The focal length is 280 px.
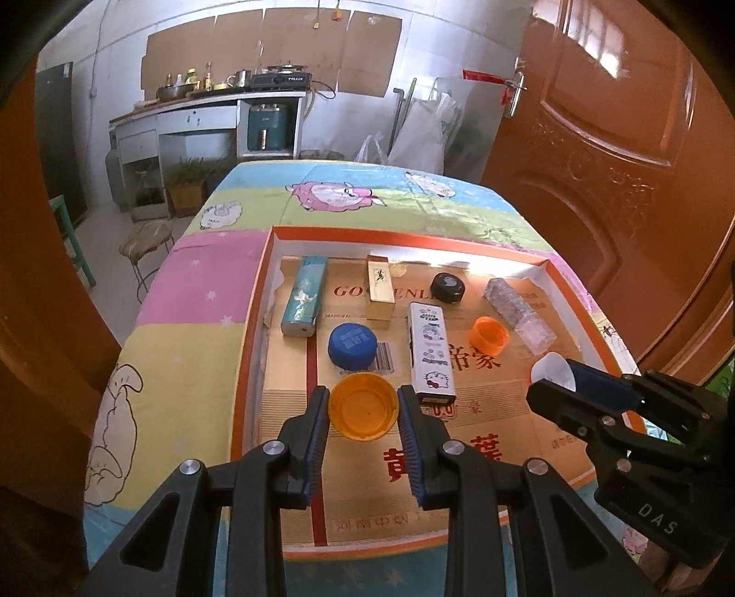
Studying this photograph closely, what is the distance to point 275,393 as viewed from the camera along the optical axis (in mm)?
152

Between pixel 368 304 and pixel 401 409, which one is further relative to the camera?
pixel 368 304

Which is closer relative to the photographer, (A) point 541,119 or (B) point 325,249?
(B) point 325,249

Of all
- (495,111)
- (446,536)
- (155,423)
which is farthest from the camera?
(495,111)

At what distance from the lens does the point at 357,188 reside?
38.0 centimetres

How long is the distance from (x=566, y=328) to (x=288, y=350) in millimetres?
266

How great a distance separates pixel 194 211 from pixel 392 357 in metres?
1.787

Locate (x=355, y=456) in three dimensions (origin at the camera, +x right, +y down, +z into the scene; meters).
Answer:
(-0.005, 0.072, 0.139)

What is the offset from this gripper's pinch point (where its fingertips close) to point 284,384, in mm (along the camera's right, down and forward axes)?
(-47, 2, 26)

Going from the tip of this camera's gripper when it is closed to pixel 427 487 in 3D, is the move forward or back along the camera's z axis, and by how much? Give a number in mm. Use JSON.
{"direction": "back", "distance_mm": 63}

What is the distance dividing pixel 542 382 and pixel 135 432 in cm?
22.8

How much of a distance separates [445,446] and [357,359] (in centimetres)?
9.3

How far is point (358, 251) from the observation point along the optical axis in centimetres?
24.5

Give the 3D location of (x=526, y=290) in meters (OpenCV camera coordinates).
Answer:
(0.175, -0.033, 0.270)

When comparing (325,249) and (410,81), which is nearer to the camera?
(325,249)

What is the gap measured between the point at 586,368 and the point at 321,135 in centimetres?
196.7

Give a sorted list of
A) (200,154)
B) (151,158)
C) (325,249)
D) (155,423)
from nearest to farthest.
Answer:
(155,423), (325,249), (151,158), (200,154)

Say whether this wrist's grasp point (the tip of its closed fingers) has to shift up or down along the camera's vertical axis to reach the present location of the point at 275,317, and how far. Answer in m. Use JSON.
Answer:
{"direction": "up", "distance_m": 0.038}

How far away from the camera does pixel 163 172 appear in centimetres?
119.0

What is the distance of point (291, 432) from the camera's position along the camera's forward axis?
0.089 meters

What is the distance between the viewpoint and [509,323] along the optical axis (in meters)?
0.224

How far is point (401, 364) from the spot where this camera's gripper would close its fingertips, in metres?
0.054

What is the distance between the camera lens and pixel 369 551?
8.5 cm

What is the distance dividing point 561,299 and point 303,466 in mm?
303

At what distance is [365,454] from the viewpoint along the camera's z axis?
0.140 metres

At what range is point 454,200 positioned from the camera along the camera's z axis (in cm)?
42.3

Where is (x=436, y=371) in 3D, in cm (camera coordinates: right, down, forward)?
(4.3, 3.0, 16.4)
